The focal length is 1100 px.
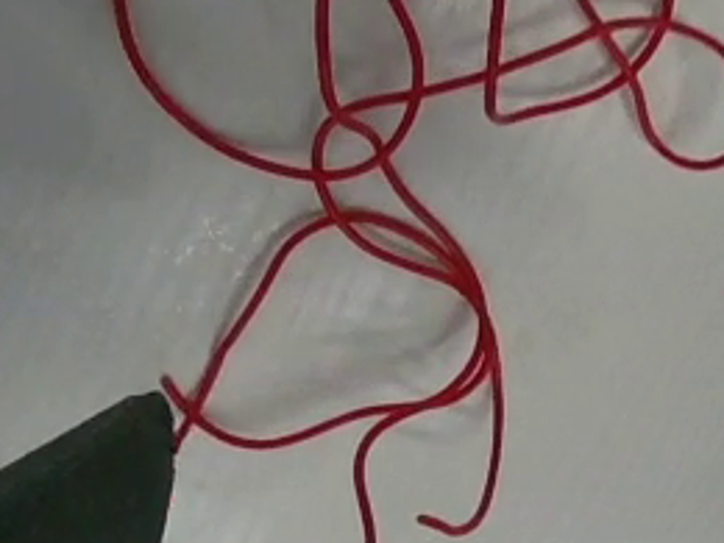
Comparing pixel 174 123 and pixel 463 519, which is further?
pixel 463 519

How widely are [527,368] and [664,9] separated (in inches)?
2.87

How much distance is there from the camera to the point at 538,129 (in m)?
0.189

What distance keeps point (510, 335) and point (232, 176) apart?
2.44 inches

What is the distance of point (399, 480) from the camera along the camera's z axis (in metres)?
0.220

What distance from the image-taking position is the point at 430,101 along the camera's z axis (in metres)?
0.184

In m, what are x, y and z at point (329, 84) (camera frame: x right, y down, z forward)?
(-0.005, -0.030, 0.179)

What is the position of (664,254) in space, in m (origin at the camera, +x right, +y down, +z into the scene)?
(0.058, -0.003, 0.206)

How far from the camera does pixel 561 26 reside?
0.594ft

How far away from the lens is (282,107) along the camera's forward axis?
0.589 ft

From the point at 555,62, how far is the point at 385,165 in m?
0.034

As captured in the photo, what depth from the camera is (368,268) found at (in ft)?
0.644

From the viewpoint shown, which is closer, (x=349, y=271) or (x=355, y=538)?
(x=349, y=271)

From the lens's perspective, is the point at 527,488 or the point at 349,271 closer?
the point at 349,271

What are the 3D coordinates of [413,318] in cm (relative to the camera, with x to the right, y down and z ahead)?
(1.0, 0.9, 20.3)

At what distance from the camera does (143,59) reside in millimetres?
172

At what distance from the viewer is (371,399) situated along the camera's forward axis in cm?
20.9

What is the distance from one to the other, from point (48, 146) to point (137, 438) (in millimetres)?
62

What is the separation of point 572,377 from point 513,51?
0.069 meters

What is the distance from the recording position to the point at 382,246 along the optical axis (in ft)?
0.638

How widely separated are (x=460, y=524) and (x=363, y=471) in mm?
27
